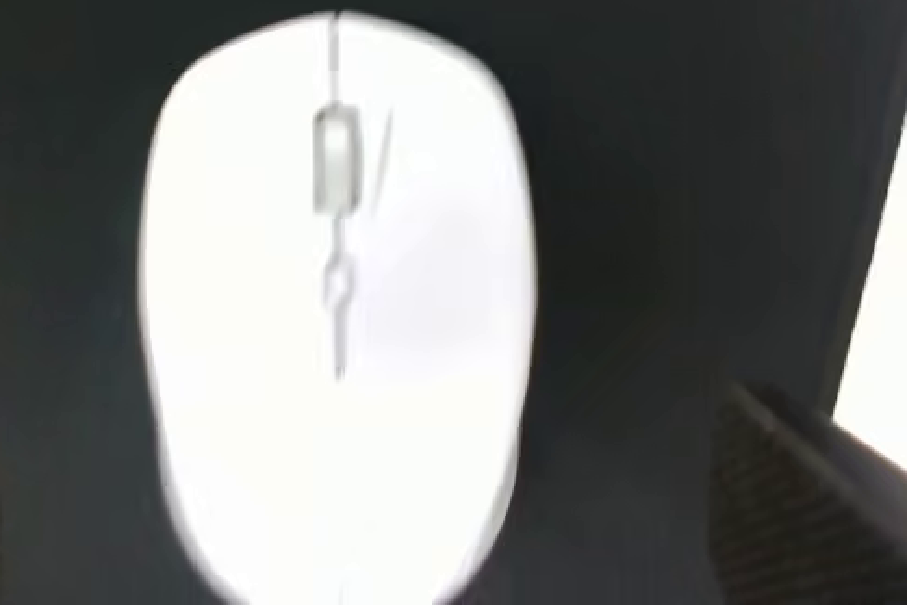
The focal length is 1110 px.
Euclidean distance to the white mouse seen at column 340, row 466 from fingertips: 8.5 centimeters
